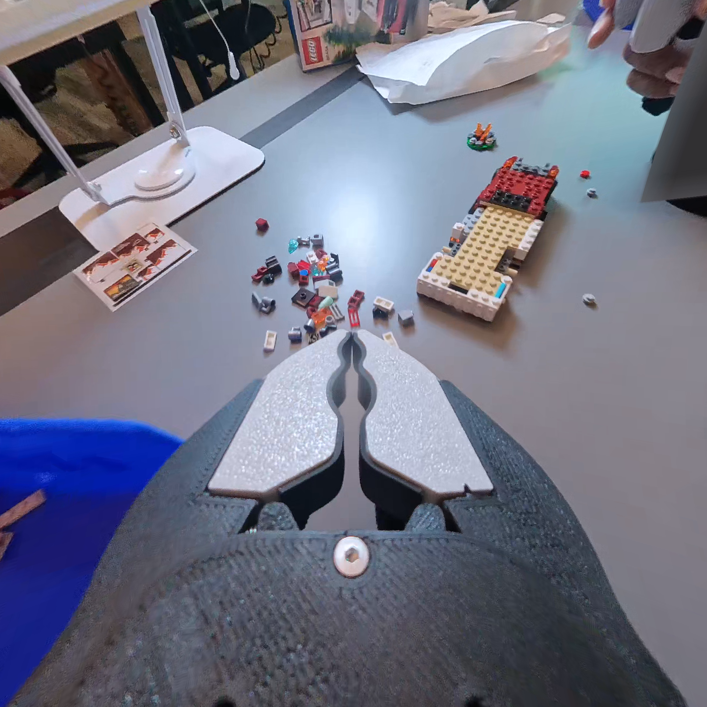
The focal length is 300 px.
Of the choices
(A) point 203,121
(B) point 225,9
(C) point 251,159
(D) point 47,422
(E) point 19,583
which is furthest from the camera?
(B) point 225,9

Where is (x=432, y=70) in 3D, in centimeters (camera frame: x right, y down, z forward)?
(9.8, -35.0, 36.7)

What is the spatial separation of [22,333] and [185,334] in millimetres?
162

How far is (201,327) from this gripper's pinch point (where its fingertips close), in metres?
0.176

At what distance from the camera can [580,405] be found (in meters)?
0.197

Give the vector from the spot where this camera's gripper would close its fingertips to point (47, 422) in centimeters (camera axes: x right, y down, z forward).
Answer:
(-11.6, 3.5, -3.1)

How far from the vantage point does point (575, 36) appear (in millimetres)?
470

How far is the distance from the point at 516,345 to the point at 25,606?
0.347 metres

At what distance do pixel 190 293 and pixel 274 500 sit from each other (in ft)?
0.891

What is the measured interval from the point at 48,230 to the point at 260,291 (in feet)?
0.974

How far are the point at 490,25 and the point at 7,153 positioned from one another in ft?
10.846

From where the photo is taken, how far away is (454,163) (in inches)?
13.36

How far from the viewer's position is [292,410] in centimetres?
8.4

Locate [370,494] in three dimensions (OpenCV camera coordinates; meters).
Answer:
(0.004, 0.036, 0.075)

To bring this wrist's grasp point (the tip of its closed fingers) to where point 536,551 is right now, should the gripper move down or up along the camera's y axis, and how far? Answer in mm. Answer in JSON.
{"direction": "down", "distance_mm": 45}

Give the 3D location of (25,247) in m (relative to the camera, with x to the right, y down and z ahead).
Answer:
(-0.374, -0.121, 0.338)

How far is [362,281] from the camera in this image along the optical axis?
0.879ft

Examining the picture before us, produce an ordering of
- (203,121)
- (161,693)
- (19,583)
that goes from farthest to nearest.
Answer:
(203,121) → (19,583) → (161,693)

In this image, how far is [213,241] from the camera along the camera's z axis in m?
0.313

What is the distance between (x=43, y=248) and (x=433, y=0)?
0.823 meters

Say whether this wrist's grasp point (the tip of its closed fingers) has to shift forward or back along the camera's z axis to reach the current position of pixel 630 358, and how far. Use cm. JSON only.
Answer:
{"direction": "forward", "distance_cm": 6.5}

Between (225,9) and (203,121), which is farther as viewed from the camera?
(225,9)

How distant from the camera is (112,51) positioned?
4.272ft

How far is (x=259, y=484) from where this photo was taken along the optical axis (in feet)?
0.213

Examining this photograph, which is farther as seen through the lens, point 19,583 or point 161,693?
point 19,583

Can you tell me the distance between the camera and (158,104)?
215.9 cm

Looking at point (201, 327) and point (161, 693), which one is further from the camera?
point (201, 327)
